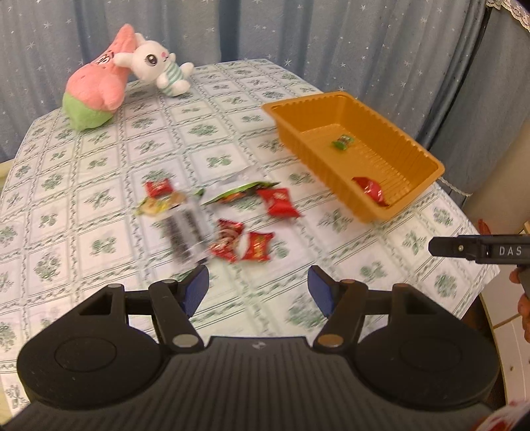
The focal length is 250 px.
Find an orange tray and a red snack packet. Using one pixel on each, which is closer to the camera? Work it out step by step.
Orange tray: pixel (381, 153), depth ≈ 42.7 cm
Red snack packet: pixel (277, 199), depth ≈ 31.0 cm
Comparison: 31.0 < 42.7
Answer: red snack packet
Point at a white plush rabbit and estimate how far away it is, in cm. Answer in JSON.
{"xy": [151, 62], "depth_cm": 42.1}
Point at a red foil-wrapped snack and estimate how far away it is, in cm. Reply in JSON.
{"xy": [223, 247], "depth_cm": 28.0}
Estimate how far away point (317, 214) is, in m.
0.338
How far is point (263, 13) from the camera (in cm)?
63.2
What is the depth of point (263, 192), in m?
0.335
